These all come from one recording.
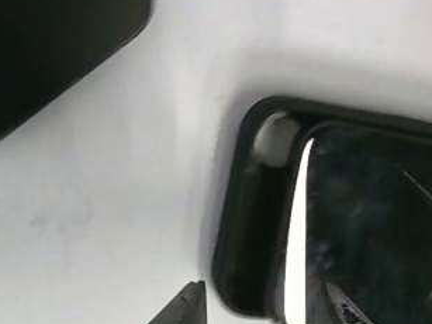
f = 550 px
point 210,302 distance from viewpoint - 184 millimeters
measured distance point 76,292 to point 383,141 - 108 millimeters
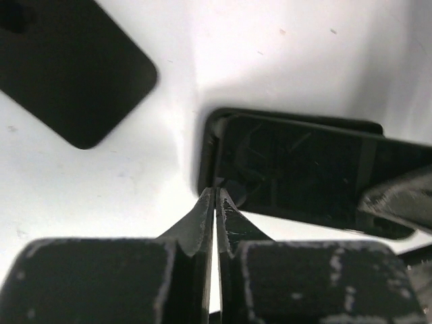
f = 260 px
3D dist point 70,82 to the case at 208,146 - 93 millimeters
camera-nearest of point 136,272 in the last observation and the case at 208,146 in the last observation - Point 136,272 in the last observation
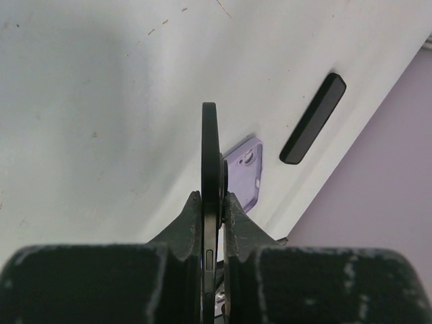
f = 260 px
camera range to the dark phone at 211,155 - 111 millimeters
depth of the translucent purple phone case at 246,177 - 361 millimeters
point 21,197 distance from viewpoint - 157 millimeters
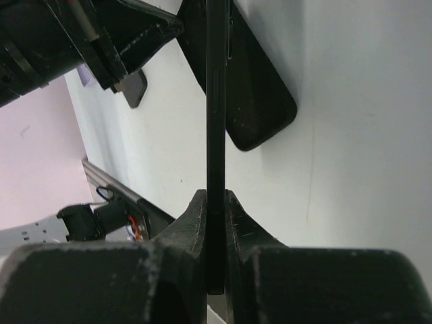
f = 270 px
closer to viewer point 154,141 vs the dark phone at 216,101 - The dark phone at 216,101
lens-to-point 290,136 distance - 221 millimeters
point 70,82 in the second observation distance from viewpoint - 149 millimeters
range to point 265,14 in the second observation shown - 172 millimeters
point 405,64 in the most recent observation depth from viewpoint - 149 millimeters
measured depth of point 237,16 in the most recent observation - 220 millimeters
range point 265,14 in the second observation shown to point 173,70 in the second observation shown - 71 millimeters
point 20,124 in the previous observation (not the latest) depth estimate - 135 millimeters
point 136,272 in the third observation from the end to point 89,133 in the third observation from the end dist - 148 millimeters
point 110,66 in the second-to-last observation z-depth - 151 millimeters
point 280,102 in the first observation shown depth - 175 millimeters
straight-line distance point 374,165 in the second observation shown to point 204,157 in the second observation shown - 111 millimeters
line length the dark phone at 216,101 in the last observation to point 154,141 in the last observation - 320 millimeters
